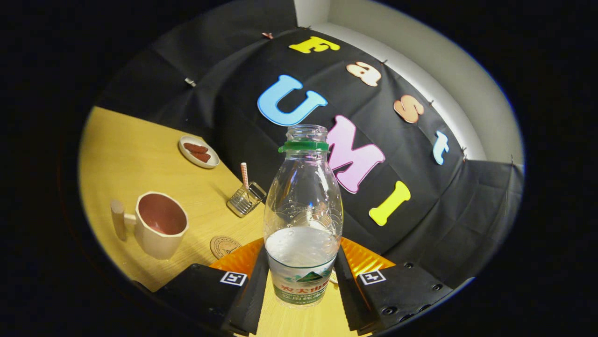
Compute the depth of the spot at (x=180, y=135) in camera coordinates.
56.7 cm
Compute the depth of the spot at (x=252, y=232) in camera coordinates.
41.9 cm
Compute the depth of the spot at (x=357, y=101) in camera coordinates.
71.1 cm
Compute the depth of the spot at (x=275, y=219) in camera coordinates.
9.8 cm
Compute the depth of the spot at (x=418, y=246) in camera coordinates.
63.9 cm
Compute the depth of the spot at (x=410, y=136) in camera coordinates.
72.9 cm
